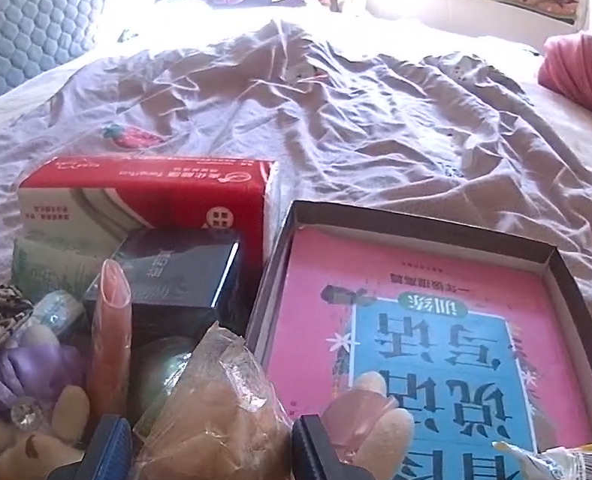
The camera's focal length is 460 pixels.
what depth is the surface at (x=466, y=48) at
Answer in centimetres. 134.1 centimetres
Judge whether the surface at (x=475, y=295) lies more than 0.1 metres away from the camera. yes
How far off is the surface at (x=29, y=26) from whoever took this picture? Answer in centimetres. 89.0 centimetres
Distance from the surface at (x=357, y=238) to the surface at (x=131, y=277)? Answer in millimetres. 186 millimetres
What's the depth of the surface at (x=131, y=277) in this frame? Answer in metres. 0.235 metres
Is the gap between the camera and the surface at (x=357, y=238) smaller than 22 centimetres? no
